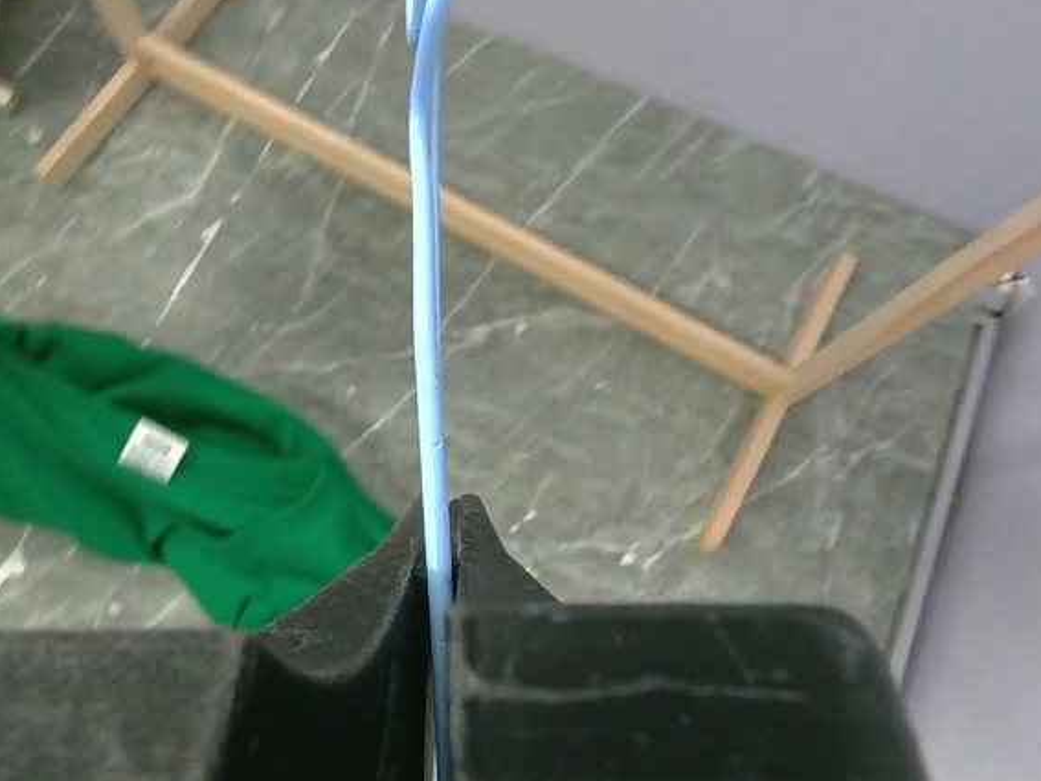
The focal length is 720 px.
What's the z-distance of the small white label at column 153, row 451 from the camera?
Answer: 47.6 centimeters.
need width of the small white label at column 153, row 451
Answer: 3.6 centimeters.
